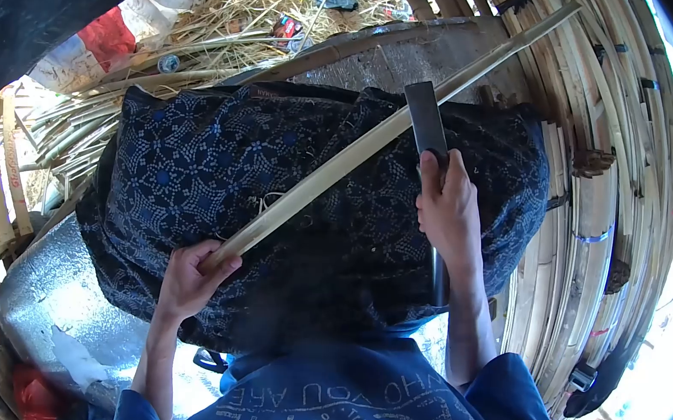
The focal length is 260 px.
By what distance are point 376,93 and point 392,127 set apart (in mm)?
110

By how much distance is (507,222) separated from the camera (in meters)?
0.278

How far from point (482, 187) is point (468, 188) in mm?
46

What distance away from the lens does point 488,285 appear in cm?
32.7

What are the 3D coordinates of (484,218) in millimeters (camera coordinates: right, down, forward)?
(180, 9, 282)

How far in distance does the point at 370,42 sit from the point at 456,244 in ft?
1.241

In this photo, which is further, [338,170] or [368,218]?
[368,218]

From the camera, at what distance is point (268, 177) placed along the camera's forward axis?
0.310 metres

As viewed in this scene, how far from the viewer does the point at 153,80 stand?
0.604 metres

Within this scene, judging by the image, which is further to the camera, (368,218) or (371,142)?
(368,218)

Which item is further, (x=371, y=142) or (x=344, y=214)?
(x=344, y=214)

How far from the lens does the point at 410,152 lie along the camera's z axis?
11.99 inches

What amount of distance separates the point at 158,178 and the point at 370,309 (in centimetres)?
32.4

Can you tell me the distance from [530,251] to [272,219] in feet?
1.787

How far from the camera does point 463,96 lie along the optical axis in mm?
453

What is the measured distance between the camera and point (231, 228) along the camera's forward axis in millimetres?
312

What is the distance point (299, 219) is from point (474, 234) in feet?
0.698

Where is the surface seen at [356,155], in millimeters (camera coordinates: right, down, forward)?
(22, -60, 289)

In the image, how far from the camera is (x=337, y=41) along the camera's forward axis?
0.395 meters

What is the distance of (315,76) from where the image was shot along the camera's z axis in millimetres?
406

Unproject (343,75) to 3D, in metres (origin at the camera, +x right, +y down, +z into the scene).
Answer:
(0.015, -0.234, 0.413)
